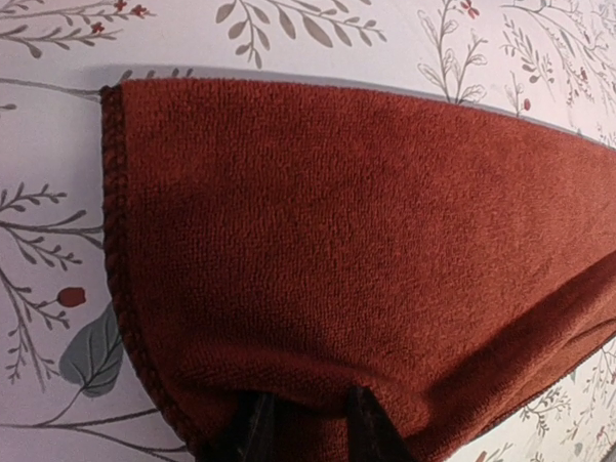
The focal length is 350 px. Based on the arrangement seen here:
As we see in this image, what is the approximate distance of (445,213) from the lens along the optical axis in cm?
11.4

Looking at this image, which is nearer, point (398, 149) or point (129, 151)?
point (129, 151)

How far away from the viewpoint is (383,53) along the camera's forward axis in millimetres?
112

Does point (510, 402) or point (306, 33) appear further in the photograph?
point (510, 402)

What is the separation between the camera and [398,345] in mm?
108

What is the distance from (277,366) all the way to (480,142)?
0.353 ft

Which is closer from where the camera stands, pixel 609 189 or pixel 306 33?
pixel 306 33

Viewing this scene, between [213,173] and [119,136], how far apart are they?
2.7 cm

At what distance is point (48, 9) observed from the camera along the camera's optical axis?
7.0 centimetres

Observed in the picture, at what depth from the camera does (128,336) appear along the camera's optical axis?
0.081 m

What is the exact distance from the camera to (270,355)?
3.58 inches

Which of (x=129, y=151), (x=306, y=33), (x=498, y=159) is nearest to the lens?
(x=129, y=151)

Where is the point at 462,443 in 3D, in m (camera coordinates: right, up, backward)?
(0.058, -0.080, -0.106)

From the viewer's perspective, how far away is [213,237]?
8.7 centimetres

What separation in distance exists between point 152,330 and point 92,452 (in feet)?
0.158

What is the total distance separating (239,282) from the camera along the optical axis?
8.9cm

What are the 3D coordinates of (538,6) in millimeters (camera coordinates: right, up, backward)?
(149, 144, -158)

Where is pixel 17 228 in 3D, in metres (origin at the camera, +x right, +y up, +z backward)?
(-0.078, 0.000, -0.071)

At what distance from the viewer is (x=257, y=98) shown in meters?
0.089

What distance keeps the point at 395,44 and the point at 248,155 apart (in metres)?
0.073

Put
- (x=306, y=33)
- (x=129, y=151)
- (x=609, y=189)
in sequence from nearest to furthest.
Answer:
(x=129, y=151), (x=306, y=33), (x=609, y=189)

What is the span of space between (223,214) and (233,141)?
1.9 centimetres

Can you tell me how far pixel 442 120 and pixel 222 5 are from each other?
0.274ft
